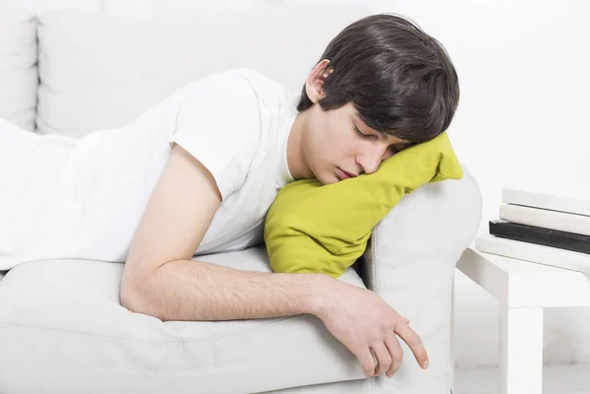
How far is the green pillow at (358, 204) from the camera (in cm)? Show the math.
Opposite edges: (264, 240), (462, 175)
True size ≈ 37.5 cm
Size in pixels = √((462 - 264)² + (240 - 175)²) = 208 px
Focal length ≈ 710 px
Distance from the camera = focal length × true size / size in pixels = 710 × 37.5 / 208 = 128.0 cm
